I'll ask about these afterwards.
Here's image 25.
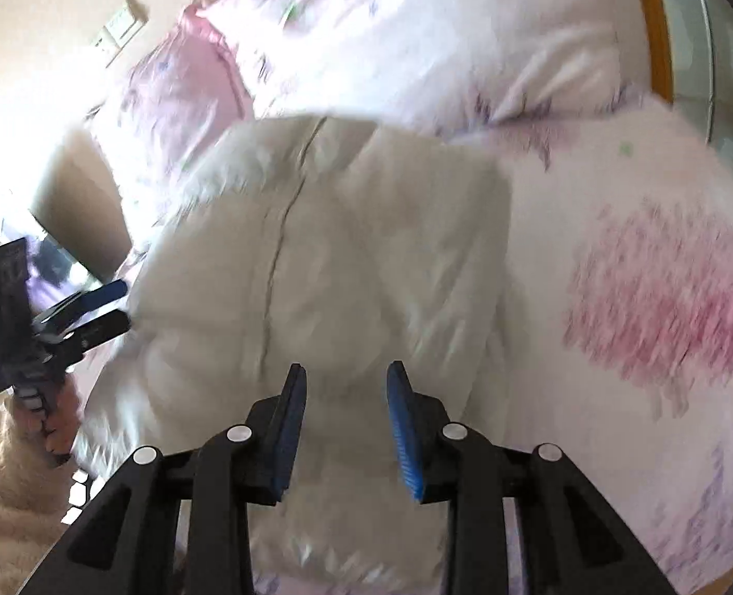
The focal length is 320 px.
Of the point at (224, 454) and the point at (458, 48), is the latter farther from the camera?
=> Yes.
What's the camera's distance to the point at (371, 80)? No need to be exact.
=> The depth is 338 millimeters.
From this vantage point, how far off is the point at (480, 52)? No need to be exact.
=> Roughly 280 millimeters.
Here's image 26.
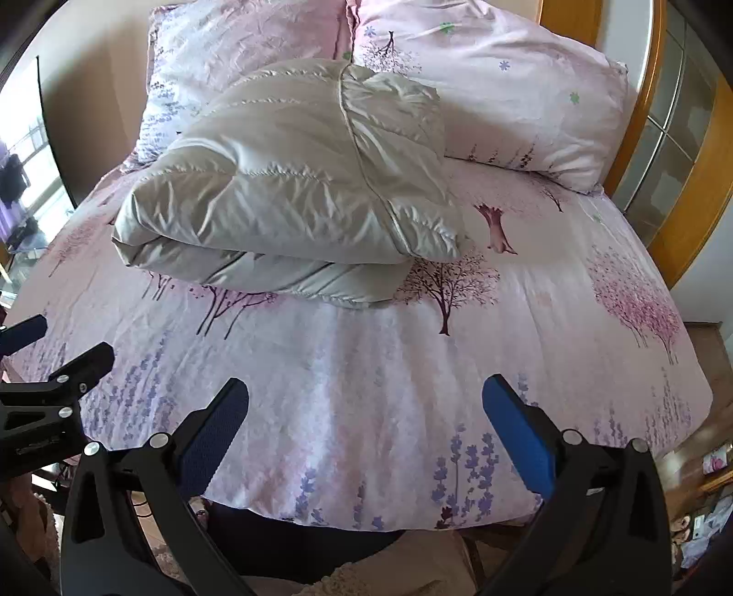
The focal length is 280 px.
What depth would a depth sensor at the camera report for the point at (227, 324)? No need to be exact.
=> The point at (227, 324) sits about 217 millimeters away.
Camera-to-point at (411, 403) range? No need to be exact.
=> Maybe 188 millimeters.
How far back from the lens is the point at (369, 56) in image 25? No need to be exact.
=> Estimated at 316 millimeters.
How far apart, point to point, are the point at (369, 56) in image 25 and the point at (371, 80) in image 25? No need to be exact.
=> About 34 millimeters apart.
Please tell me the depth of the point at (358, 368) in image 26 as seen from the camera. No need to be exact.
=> Close to 202 millimeters.
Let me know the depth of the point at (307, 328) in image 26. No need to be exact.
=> I'd estimate 221 millimeters.
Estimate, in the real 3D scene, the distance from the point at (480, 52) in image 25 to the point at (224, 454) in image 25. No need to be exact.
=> Best guess: 430 millimeters.
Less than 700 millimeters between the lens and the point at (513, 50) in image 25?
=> Yes.
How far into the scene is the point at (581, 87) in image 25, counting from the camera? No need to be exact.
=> 297 millimeters from the camera.
